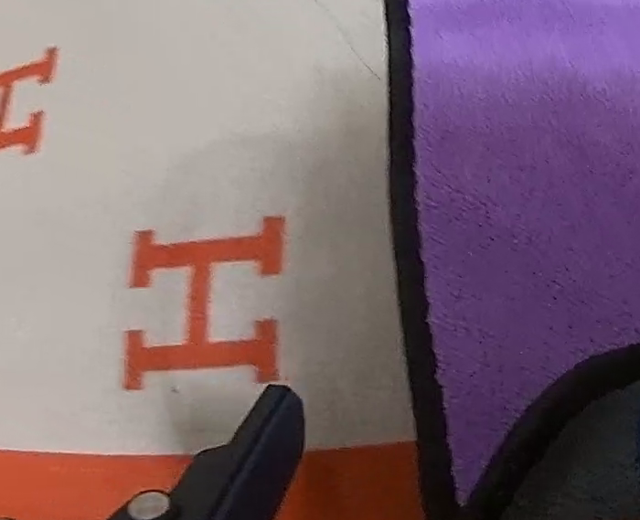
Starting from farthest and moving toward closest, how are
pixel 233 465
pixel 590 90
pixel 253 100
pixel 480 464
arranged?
pixel 253 100
pixel 590 90
pixel 480 464
pixel 233 465

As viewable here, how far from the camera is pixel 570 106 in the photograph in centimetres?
14.9

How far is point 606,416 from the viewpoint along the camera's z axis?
0.108 m

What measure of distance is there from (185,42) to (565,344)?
15.4cm

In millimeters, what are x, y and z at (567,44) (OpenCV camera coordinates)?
(74, -68, 154)

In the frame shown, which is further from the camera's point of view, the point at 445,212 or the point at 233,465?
the point at 445,212

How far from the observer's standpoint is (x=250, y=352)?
0.148 m

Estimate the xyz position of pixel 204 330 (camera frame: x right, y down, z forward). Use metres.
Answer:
(-0.032, 0.019, 0.152)

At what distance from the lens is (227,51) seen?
0.176 m

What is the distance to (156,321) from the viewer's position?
0.507 feet

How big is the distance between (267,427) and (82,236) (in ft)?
0.318

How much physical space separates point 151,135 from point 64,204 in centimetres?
3.6

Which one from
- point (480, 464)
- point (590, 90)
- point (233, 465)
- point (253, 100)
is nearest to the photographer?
point (233, 465)

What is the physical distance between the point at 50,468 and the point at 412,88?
0.157 m

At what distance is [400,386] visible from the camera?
0.459 ft

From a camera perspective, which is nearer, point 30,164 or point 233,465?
point 233,465

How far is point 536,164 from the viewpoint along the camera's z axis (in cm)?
14.5

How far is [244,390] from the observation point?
0.146m

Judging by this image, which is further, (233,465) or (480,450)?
(480,450)

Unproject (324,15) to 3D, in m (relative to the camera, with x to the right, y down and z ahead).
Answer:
(-0.002, -0.080, 0.175)

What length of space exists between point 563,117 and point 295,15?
0.094m

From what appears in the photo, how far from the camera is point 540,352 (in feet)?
0.432

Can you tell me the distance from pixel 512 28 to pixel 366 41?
1.83 inches
